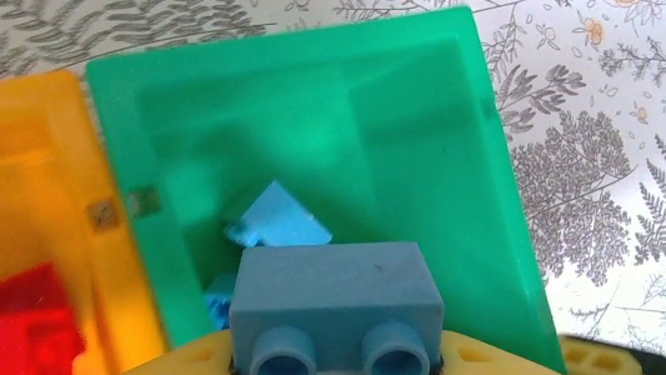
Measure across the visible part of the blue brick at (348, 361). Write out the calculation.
Actual size ≈ 3.2 cm
Edge pixels: (234, 361), (441, 361)
Size in pixels = 441 − 234 = 207 px
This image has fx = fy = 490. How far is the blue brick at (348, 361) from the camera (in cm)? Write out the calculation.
Distance from the camera = focal length × actual size ÷ size in pixels = 490 × 3.2 ÷ 207 = 7.6 cm
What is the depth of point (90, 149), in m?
0.113
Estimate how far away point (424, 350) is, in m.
0.071
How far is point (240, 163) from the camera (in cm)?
19.7
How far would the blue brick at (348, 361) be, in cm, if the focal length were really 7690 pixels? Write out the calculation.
Distance from the camera = focal length × actual size ÷ size in pixels = 7690 × 3.2 ÷ 207 = 118.9 cm
